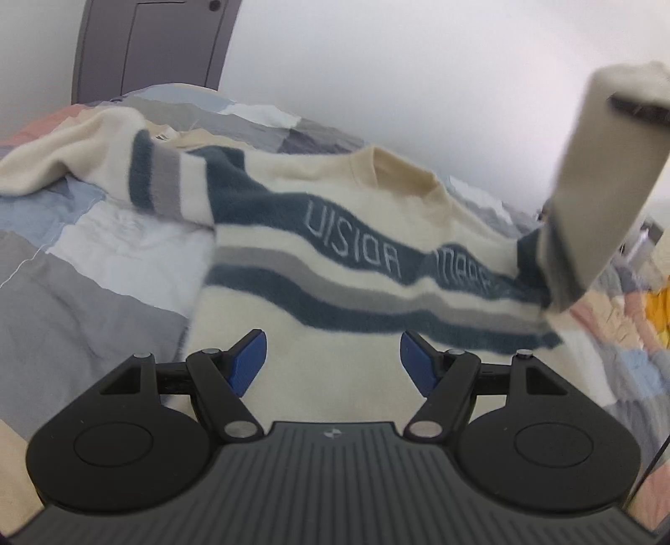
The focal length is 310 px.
Which is nearer to us in this shot, the cream sweater at (335, 234) or the patchwork quilt at (84, 251)?
a. the patchwork quilt b. the cream sweater
a
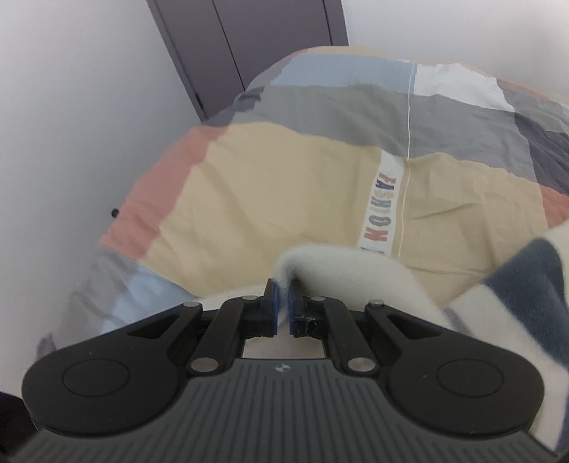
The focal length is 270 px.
Which is nearer to us in this shot, the spot at (357, 224) or the spot at (309, 107)?
a. the spot at (309, 107) b. the spot at (357, 224)
b
